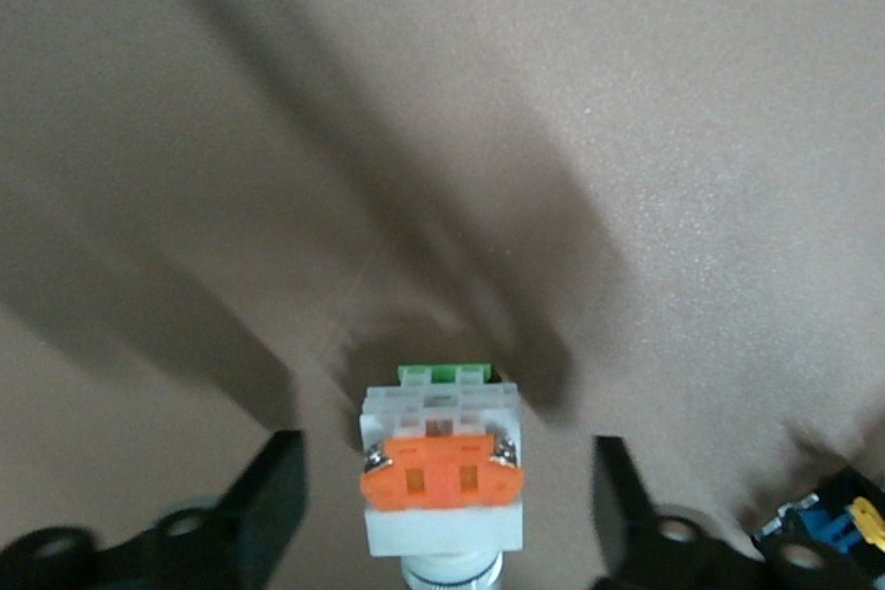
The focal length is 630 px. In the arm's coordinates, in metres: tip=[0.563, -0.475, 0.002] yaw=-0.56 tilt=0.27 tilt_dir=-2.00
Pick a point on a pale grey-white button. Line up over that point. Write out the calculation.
Pale grey-white button: pixel (442, 482)
Going straight down, the gripper lands at: (449, 483)
Gap right in the image ~ -0.001 m
Gap up in the image ~ 0.018 m
Image right, in the arm's axes = (cos(yaw), sin(yaw)) = (cos(-0.56), sin(-0.56)) = (0.847, -0.531)
Image up, in the arm's axes = (-sin(yaw), cos(yaw)) = (0.531, 0.847)
Move = gap right * image right + gap up * image up = -0.001 * (0.847, -0.531) + 0.018 * (0.531, 0.847) = (0.009, 0.016) m
New position = tip + move = (0.563, -0.475) + (0.009, 0.016) = (0.572, -0.459) m
Distance to move = sqrt(0.009**2 + 0.016**2) = 0.018 m
Lined up to begin with (within 0.02 m)? 0.018 < 0.02, so yes
